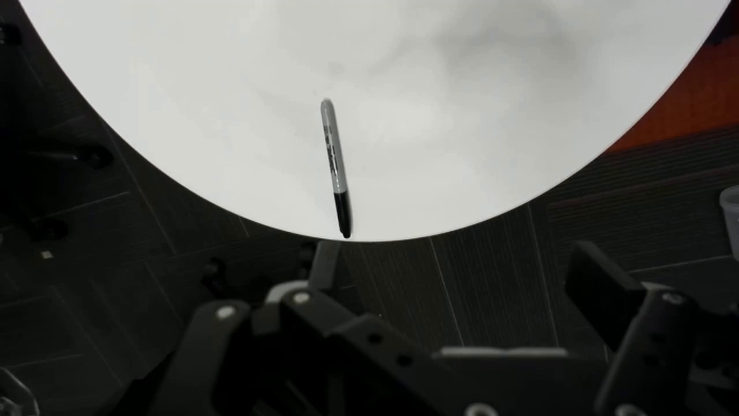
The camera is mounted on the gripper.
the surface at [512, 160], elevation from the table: 0.0 cm
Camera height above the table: 37.8 cm
